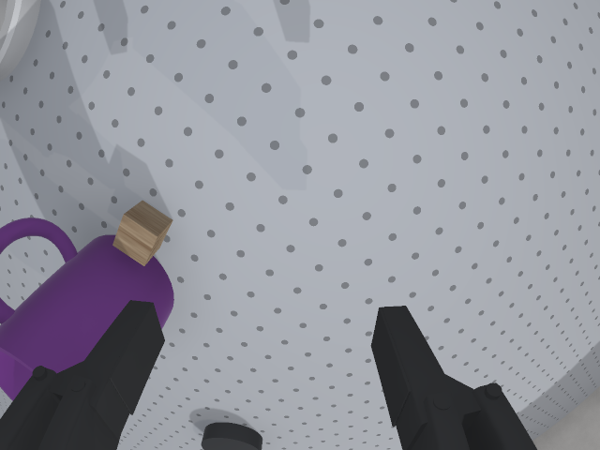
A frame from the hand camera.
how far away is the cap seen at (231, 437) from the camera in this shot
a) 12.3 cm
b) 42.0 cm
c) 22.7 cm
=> c
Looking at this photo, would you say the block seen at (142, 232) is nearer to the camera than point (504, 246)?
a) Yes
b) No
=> a
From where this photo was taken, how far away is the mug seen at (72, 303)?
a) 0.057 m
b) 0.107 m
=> b
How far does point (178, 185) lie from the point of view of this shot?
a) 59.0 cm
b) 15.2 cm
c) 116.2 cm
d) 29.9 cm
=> b
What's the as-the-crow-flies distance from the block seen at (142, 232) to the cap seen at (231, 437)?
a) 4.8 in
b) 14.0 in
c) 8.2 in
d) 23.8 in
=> c
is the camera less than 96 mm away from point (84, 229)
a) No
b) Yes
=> a
